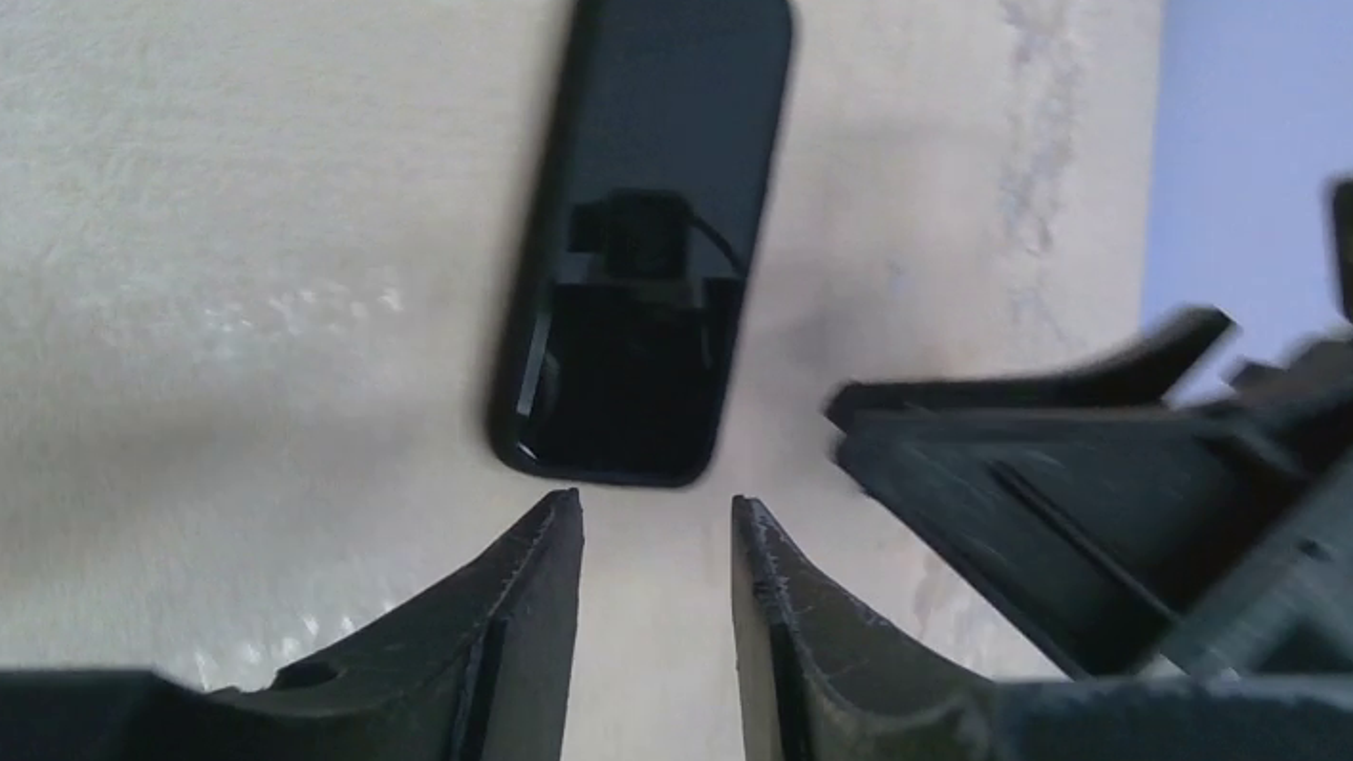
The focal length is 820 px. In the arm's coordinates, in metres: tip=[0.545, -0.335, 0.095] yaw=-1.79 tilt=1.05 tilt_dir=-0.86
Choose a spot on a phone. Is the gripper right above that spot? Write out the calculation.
Phone: pixel (665, 115)
Where the gripper would land: (457, 463)
Error right in the picture ≈ 0.053 m
Error up in the picture ≈ 0.087 m
Picture right, in the arm's axes = (cos(yaw), sin(yaw)) = (cos(-1.79), sin(-1.79)) = (-0.217, -0.976)
Picture up, in the arm's axes = (-sin(yaw), cos(yaw)) = (0.976, -0.217)
Move = error right · picture right + error up · picture up = 0.053 · (-0.217, -0.976) + 0.087 · (0.976, -0.217) = (0.073, -0.071) m
New position = tip + move = (0.545, -0.335) + (0.073, -0.071) = (0.618, -0.406) m
Distance to move = √(0.073² + (-0.071)²) = 0.102 m
Lined up (within 0.02 m)? 0.102 ≥ 0.02, so no
